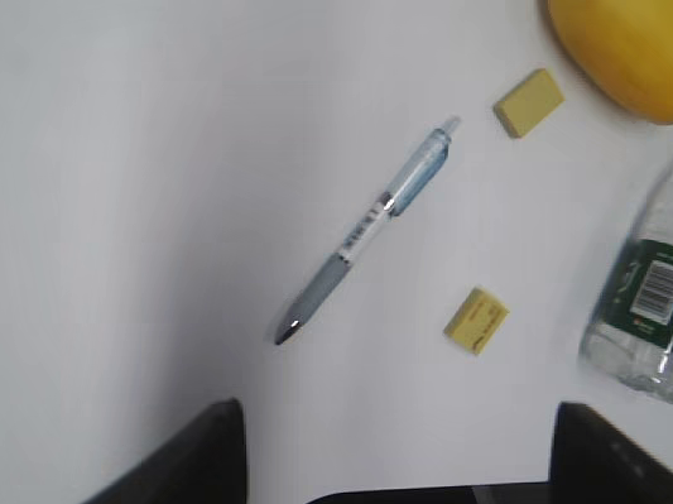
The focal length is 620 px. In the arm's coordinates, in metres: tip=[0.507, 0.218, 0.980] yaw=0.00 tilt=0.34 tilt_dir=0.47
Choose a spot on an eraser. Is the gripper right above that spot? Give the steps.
Eraser: at (528, 104)
Going straight down, the gripper lands at: (266, 260)
Error right in the picture ≈ 0.136 m
Error up in the picture ≈ 0.078 m
Picture right, in the arm's axes = (cos(yaw), sin(yaw)) = (cos(0.00), sin(0.00)) = (1.000, 0.000)
Picture up, in the arm's axes = (-sin(yaw), cos(yaw)) = (0.000, 1.000)
Move = error right × picture right + error up × picture up = 0.136 × (1.000, 0.000) + 0.078 × (0.000, 1.000) = (0.136, 0.078) m
Target = tip + move = (0.507, 0.218) + (0.136, 0.078) = (0.643, 0.296) m
Length of the move = √(0.136² + 0.078²) = 0.157 m
Lined up (within 0.02 m)? 0.157 ≥ 0.02, so no
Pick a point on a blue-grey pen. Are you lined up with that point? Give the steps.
Blue-grey pen: at (422, 167)
Going straight down, the gripper lands at: (266, 260)
Error right in the picture ≈ 0.079 m
Error up in the picture ≈ 0.046 m
Picture right, in the arm's axes = (cos(yaw), sin(yaw)) = (cos(0.00), sin(0.00)) = (1.000, 0.000)
Picture up, in the arm's axes = (-sin(yaw), cos(yaw)) = (0.000, 1.000)
Move = error right × picture right + error up × picture up = 0.079 × (1.000, 0.000) + 0.046 × (0.000, 1.000) = (0.079, 0.046) m
Target = tip + move = (0.507, 0.218) + (0.079, 0.046) = (0.586, 0.264) m
Length of the move = √(0.079² + 0.046²) = 0.091 m
Lined up (within 0.02 m)? 0.091 ≥ 0.02, so no
